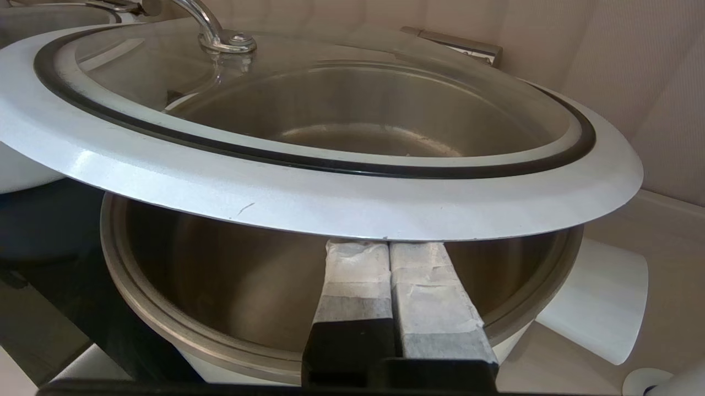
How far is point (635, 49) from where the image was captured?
30.3 cm

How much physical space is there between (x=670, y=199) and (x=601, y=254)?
231mm

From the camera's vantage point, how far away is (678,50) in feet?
0.949

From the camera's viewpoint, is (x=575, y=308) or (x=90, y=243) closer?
(x=575, y=308)

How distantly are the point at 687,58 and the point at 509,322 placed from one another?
0.984 ft

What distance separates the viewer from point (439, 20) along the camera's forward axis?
14.67 inches

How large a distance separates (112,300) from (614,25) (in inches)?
19.34

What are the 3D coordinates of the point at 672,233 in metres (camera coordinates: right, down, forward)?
(0.306, 0.033, 0.337)

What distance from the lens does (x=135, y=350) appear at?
0.264 meters

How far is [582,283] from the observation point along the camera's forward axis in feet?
0.628

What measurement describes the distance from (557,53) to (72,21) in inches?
25.63

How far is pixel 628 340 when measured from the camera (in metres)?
0.180

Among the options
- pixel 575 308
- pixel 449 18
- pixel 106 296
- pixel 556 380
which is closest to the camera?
pixel 575 308

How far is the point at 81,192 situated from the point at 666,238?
2.026 feet

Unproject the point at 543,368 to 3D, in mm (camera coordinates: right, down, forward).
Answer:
(138, 124, 256)

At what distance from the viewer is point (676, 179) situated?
0.341 metres

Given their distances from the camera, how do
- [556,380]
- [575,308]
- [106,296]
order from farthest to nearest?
[106,296] > [556,380] > [575,308]

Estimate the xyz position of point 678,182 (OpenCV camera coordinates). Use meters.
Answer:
(0.315, -0.016, 0.340)

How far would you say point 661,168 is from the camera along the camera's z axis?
341mm

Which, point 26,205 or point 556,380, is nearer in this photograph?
point 556,380

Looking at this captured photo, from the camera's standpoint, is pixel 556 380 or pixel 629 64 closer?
pixel 556 380

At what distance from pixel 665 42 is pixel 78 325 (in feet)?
1.746

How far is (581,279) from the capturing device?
0.631 ft
